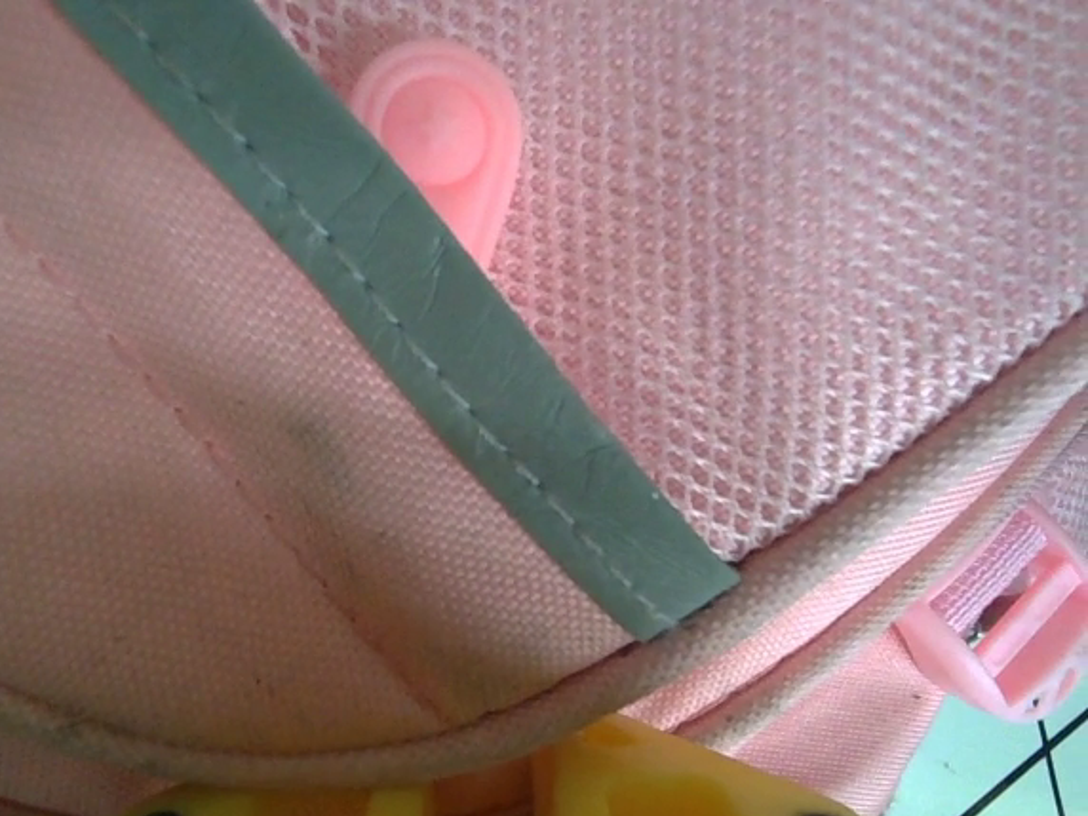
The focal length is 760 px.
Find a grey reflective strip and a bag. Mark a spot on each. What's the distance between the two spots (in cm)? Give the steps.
Grey reflective strip: at (210, 65), depth ≈ 6.0 cm
Bag: at (261, 495), depth ≈ 7.0 cm
Gap in the image plane ≈ 3.5 cm
Depth gap = 7.0 - 6.0 = 1.0 cm
Total distance = √(gap in the image plane² + depth gap²) = √(3.5² + 1.0²) = 3.6 cm
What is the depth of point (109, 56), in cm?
6.1
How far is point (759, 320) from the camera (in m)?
0.074
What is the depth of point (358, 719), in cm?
7.2
